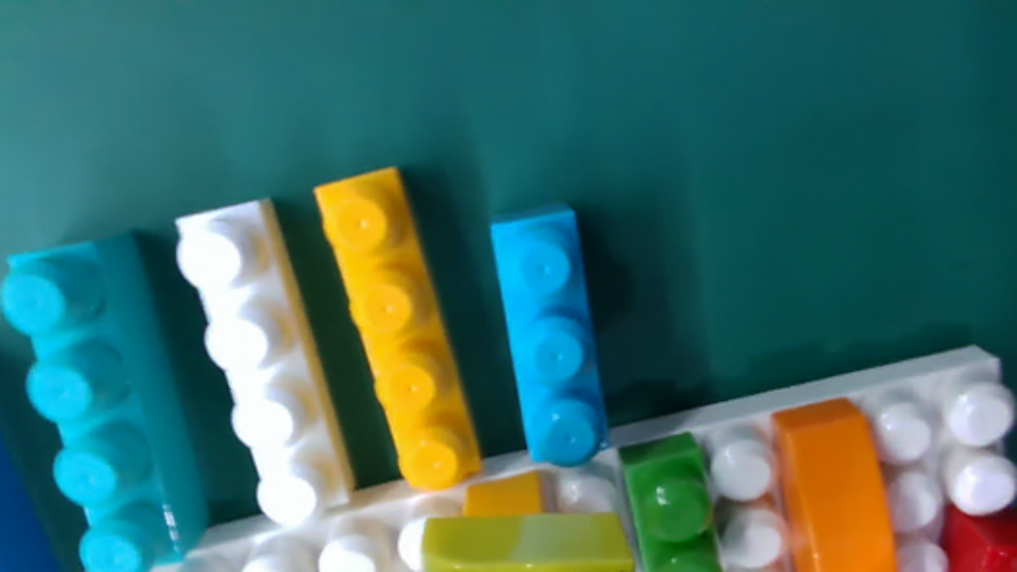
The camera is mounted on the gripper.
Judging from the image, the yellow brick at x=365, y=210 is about 12.2 cm long.
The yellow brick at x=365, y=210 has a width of 3.2 cm.
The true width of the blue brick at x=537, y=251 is 3.2 cm.
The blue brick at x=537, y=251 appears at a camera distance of 30.2 cm.
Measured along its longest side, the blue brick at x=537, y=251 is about 9.3 cm.
